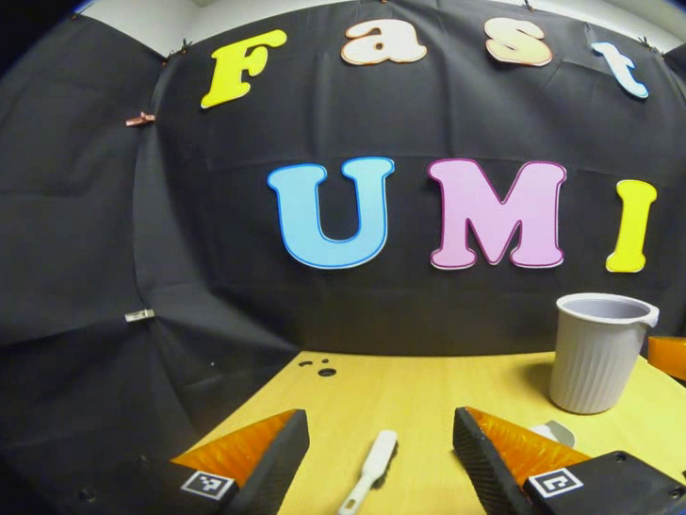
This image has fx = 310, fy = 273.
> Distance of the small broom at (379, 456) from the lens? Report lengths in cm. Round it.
39cm
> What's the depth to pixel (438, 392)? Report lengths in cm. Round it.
63cm
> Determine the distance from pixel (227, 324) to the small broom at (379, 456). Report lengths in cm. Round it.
65cm
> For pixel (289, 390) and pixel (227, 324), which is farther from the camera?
pixel (227, 324)
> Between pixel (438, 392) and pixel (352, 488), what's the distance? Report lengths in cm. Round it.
36cm
